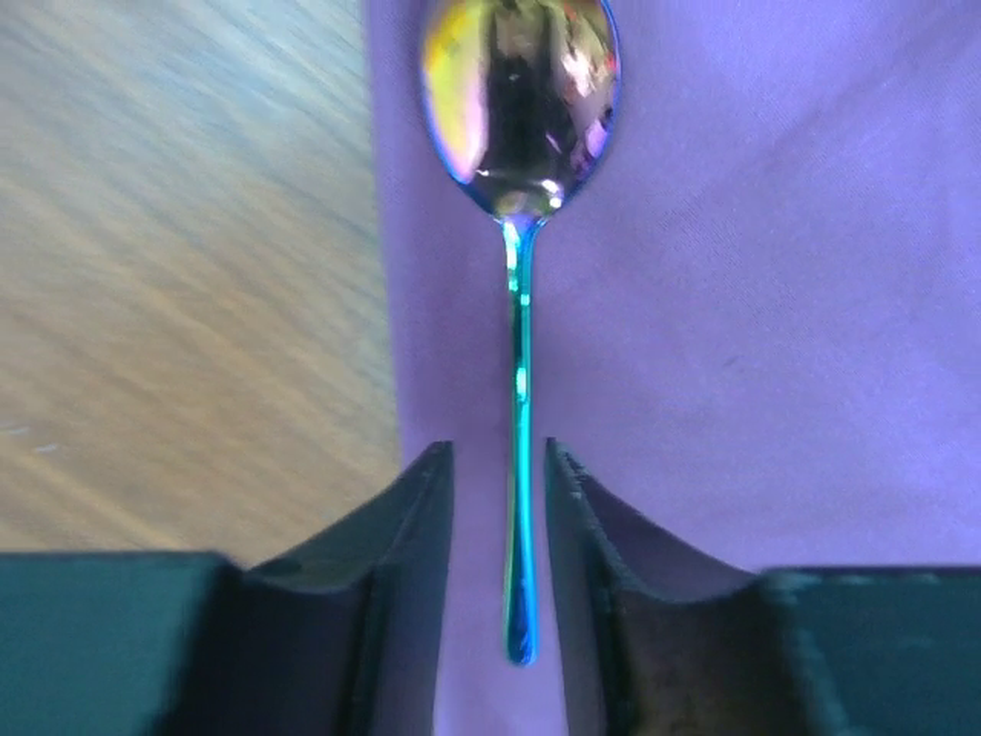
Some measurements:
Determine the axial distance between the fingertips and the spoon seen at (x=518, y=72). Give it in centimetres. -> About 3.9 cm
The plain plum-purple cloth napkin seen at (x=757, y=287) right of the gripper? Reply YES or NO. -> YES
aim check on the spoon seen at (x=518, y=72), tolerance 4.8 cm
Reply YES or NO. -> NO
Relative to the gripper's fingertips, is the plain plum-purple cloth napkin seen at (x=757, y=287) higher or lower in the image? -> Higher
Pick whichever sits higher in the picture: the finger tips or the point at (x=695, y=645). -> The finger tips
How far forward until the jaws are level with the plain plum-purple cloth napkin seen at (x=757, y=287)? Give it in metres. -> About 0.029 m
